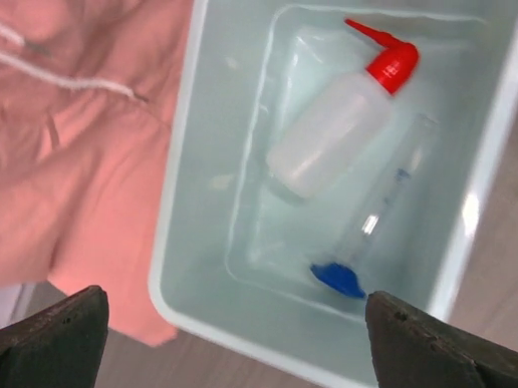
How far forward, along the gripper's axis, is the squeeze bottle at (341,120) from the tips of the jaws? A rough figure will do. Reply in plain English.

Approximately 0.23 m.

Relative to where the hand is now, is the squeeze bottle at (341,120) left or right? Reply in plain English.

My answer: right.

